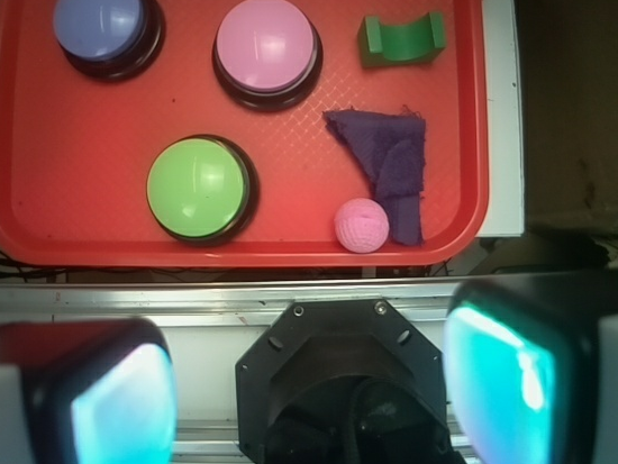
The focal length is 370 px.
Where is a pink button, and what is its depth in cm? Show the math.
Pixel: (264, 41)
Endpoints: (216, 44), (314, 44)
Size in the image = 314 - 216 = 98 px
True size ≈ 7.1 cm
Depth = focal length · true size / size in the image = 370 · 7.1 / 98 = 26.8 cm
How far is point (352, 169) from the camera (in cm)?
29.9
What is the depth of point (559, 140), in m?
0.305
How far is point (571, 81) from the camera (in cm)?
29.3
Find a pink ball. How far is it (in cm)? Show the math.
Pixel: (361, 218)
Endpoints: (361, 198), (361, 252)
Size in the image = 252 - 198 = 54 px
True size ≈ 3.9 cm
Depth = focal length · true size / size in the image = 370 · 3.9 / 54 = 26.7 cm
